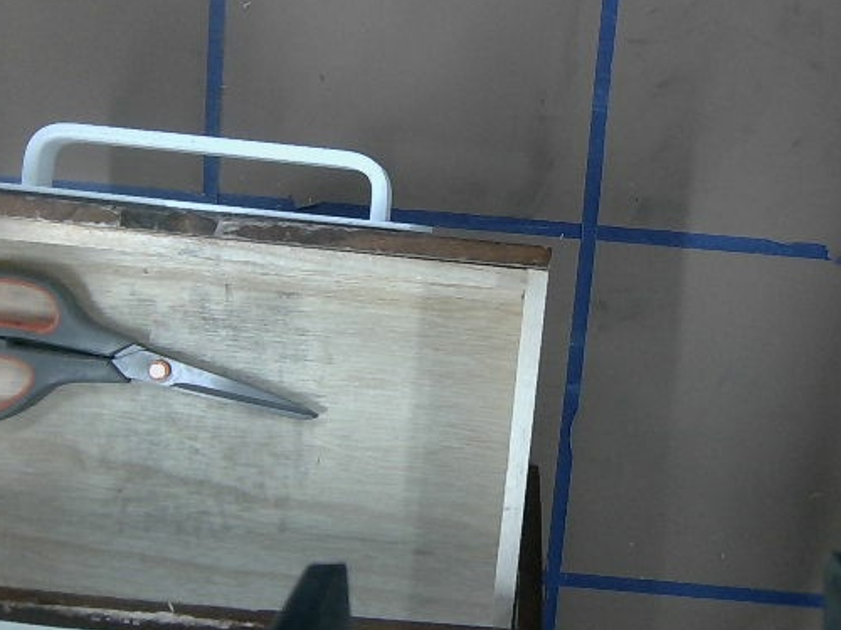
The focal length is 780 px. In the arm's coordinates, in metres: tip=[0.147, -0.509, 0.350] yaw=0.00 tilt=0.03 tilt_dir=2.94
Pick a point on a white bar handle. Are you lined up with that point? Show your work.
White bar handle: pixel (51, 140)
Going straight down, the gripper lands at: (557, 329)
Error right in the image ≈ -0.231 m
Error up in the image ≈ 0.112 m
Image right, in the arm's axes = (cos(yaw), sin(yaw)) = (cos(0.00), sin(0.00)) = (1.000, 0.000)
Image up, in the arm's axes = (-sin(yaw), cos(yaw)) = (0.000, 1.000)
Move = error right · image right + error up · image up = -0.231 · (1.000, 0.000) + 0.112 · (0.000, 1.000) = (-0.231, 0.112) m
Target = tip + move = (0.147, -0.509) + (-0.231, 0.112) = (-0.084, -0.397) m
Length of the move = √((-0.231)² + 0.112²) = 0.257 m
Lined up (within 0.02 m)? 0.257 ≥ 0.02, so no
